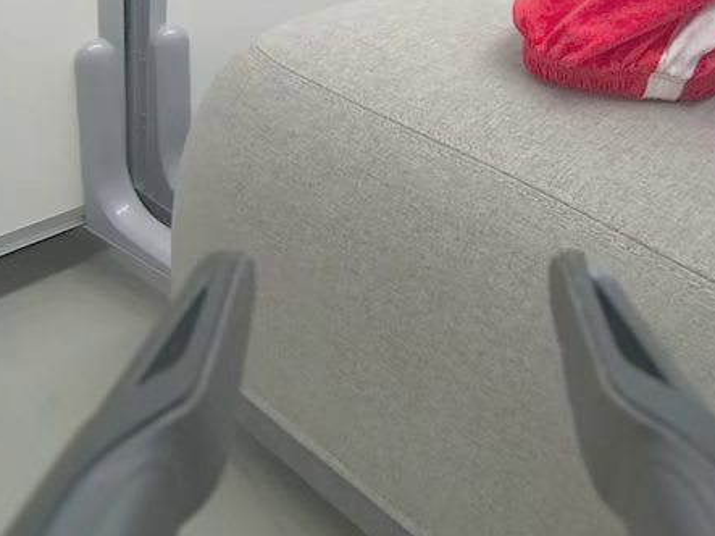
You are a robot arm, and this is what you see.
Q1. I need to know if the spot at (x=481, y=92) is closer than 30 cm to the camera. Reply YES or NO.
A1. NO

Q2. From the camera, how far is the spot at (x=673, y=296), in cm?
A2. It's roughly 32.1 cm from the lens.

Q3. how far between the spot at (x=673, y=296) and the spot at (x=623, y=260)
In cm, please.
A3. 2.6 cm or so.

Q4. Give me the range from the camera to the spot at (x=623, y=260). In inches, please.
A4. 13.2 in from the camera.

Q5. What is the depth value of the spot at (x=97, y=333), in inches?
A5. About 30.0 in.

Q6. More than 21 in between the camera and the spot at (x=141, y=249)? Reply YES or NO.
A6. YES

